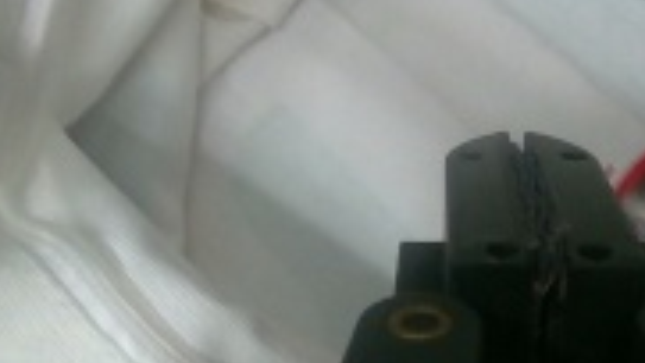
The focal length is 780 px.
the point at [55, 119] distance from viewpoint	7 inches
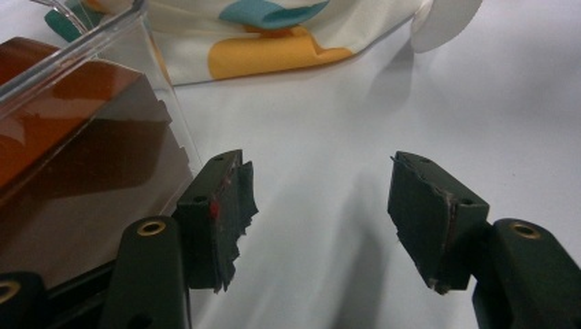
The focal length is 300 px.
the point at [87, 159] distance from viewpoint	3 inches
